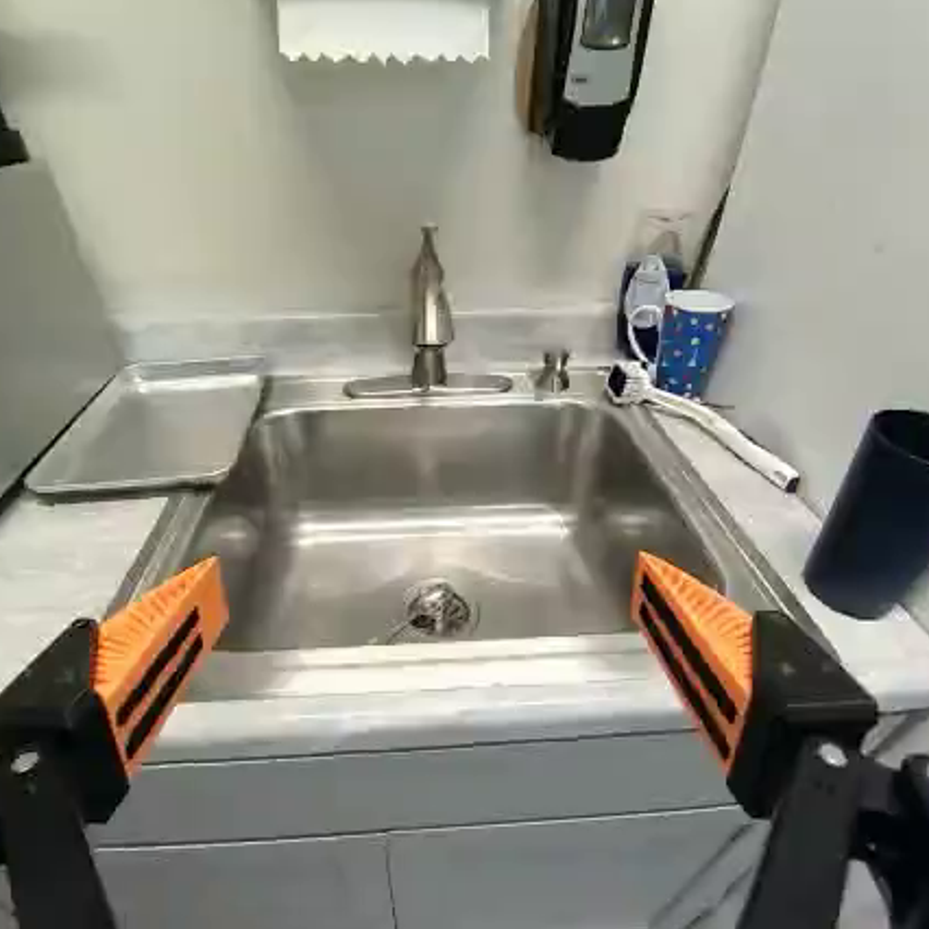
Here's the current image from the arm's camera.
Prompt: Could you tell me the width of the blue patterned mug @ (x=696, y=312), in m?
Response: 0.078 meters

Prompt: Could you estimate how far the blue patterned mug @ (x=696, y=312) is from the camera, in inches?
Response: 27.0 inches

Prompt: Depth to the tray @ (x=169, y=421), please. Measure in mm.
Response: 742 millimeters

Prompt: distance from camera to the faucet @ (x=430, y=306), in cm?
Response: 55.3 centimeters

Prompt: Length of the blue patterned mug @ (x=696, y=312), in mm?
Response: 141 millimeters

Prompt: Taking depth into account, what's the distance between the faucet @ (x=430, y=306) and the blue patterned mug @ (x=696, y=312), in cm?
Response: 37.7 centimeters

